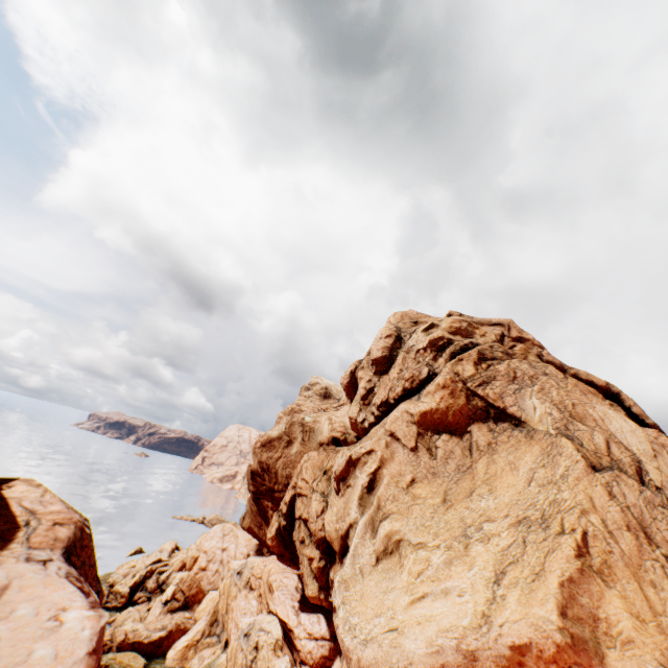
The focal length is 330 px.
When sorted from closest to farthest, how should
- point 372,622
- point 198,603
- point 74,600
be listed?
point 372,622 → point 74,600 → point 198,603

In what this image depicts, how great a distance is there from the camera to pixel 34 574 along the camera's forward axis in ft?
53.4

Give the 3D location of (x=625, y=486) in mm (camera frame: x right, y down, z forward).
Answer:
(14507, 7604, 16609)

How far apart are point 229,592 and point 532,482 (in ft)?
114

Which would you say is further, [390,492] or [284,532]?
[284,532]

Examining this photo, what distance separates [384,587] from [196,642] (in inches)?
1289

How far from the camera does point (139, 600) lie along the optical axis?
40.0m

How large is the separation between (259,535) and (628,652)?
33753 millimetres

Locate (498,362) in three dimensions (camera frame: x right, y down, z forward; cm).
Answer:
(1153, 201, 2342)

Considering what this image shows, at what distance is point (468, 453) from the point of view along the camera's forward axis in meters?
19.7

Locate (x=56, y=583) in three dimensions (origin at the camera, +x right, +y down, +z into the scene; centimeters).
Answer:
(-1357, 1224, 1636)

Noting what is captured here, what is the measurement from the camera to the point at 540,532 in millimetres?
14195

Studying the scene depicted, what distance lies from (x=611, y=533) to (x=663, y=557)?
7.72ft

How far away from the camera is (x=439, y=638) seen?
1164cm

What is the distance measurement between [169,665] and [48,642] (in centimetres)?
2617

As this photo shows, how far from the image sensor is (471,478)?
1812 cm

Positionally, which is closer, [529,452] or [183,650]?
[529,452]

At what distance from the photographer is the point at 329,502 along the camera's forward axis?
20484 millimetres

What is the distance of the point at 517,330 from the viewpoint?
30.7 meters

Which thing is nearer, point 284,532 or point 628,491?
point 628,491

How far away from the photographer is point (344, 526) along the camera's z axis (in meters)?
17.5

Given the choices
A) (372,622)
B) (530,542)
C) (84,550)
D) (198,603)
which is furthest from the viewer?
(198,603)

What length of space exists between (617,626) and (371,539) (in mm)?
9197
